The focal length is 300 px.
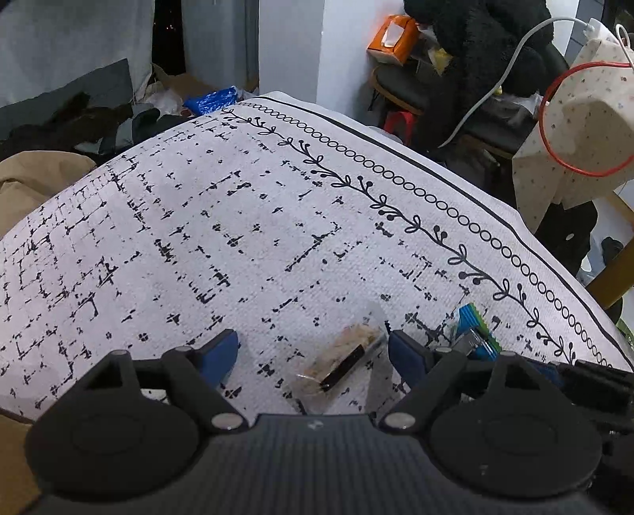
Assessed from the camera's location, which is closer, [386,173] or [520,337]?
[520,337]

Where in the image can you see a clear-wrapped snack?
(344,354)

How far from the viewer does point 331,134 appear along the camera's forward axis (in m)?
0.274

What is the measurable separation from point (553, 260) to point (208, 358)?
0.931ft

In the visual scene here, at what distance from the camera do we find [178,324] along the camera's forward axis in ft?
0.522

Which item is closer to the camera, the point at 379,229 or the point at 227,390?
the point at 227,390

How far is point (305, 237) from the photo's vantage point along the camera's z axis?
203mm

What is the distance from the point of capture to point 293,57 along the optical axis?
59.3 cm

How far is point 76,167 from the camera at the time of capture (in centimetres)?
51.3

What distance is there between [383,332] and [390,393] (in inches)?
1.43

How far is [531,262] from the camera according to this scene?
191 millimetres

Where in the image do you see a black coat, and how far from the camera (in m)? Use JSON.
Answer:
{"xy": [475, 52], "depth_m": 0.373}

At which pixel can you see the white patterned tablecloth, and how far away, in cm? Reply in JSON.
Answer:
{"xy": [237, 237], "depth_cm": 20.0}

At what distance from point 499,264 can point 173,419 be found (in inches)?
8.64

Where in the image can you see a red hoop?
(555, 158)

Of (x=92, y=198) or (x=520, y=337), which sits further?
(x=92, y=198)

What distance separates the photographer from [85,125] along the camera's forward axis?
827 mm

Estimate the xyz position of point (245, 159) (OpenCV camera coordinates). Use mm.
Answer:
(-61, -93, 247)

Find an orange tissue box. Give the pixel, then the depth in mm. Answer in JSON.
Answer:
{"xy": [390, 38], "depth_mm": 564}

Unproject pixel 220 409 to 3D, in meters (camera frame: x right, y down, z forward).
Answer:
(-0.023, 0.036, 0.063)

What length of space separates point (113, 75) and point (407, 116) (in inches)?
60.78

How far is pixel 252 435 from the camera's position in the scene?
54 mm
